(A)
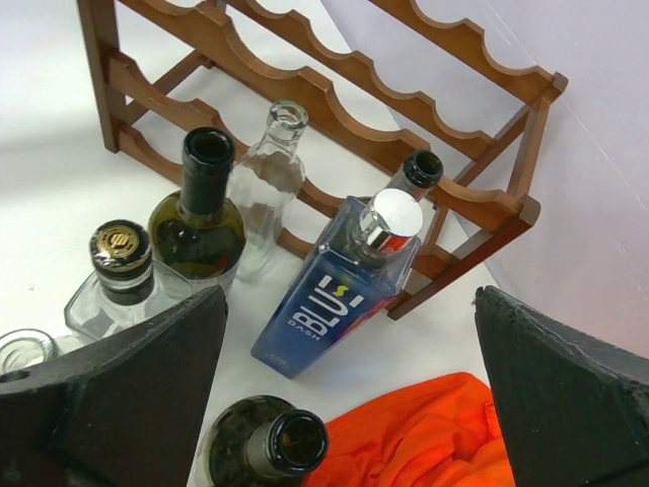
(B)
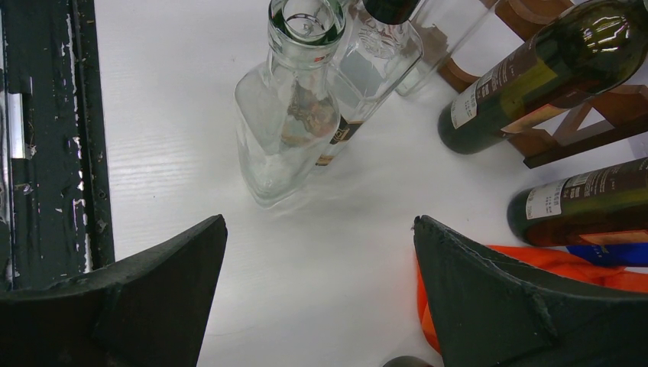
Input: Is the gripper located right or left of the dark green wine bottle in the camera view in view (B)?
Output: Left.
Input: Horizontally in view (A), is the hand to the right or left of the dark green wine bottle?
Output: Right.
